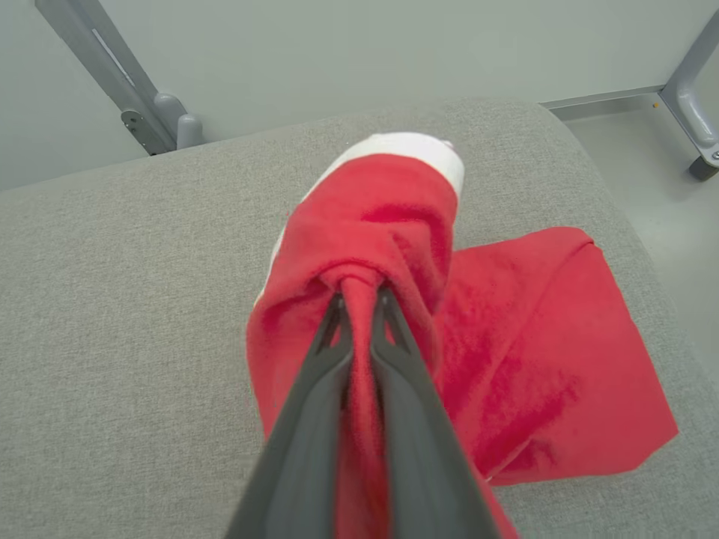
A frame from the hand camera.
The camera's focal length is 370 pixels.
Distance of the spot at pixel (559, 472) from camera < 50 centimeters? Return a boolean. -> true
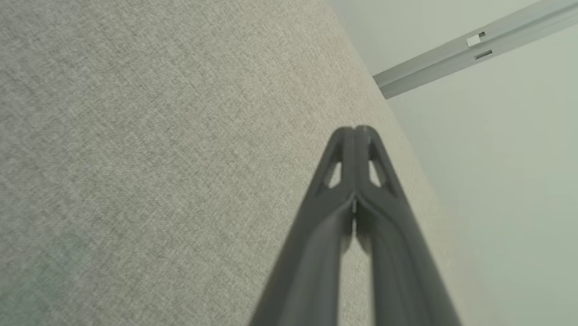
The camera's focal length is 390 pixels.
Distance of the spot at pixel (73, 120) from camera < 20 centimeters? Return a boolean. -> true
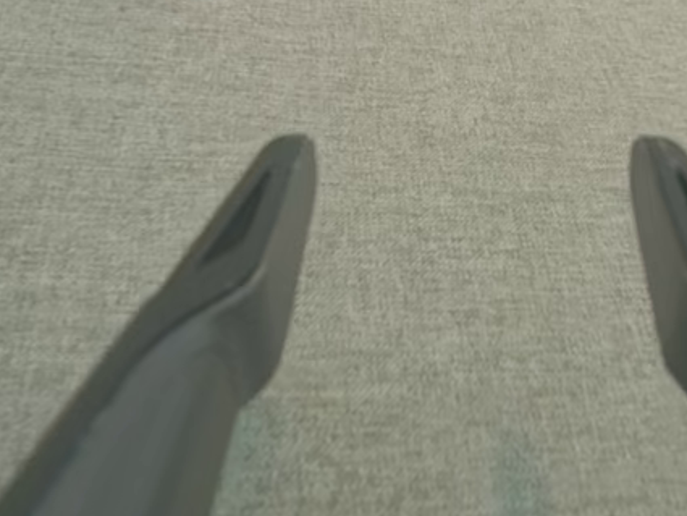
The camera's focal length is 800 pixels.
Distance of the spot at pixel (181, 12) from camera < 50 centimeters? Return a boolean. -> true
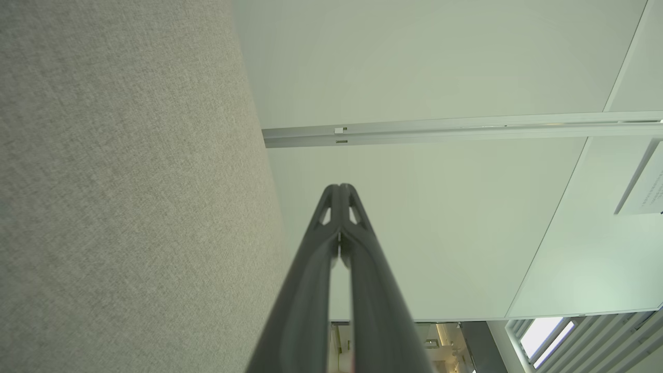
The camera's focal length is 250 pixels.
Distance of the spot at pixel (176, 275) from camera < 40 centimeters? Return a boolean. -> true
